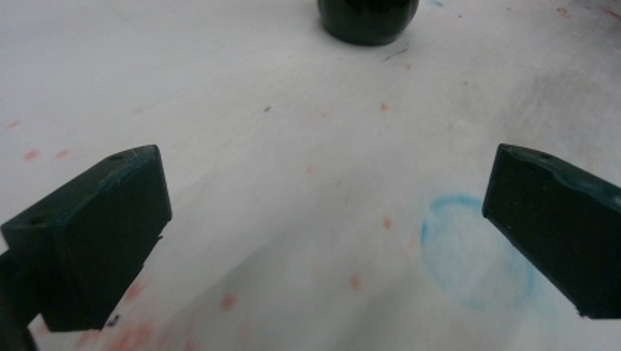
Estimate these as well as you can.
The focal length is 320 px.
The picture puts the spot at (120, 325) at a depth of 4.5 inches.
